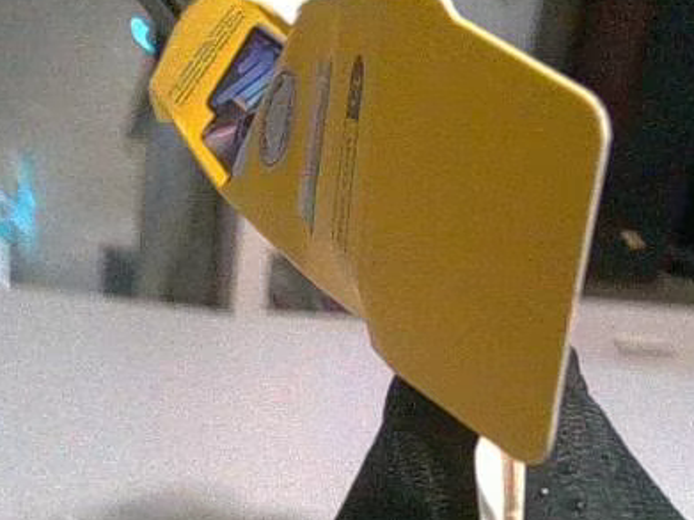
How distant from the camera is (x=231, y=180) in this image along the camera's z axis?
0.554ft

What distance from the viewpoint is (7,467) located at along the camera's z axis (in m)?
0.356

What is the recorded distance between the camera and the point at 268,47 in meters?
0.166

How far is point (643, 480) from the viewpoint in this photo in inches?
2.41

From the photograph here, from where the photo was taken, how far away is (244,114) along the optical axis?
0.549ft

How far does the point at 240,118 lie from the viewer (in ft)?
0.550

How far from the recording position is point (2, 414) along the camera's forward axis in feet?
1.347

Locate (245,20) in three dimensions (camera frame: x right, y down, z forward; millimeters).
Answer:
(-23, -55, 174)

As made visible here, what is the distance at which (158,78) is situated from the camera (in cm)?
19.8

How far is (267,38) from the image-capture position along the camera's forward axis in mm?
168
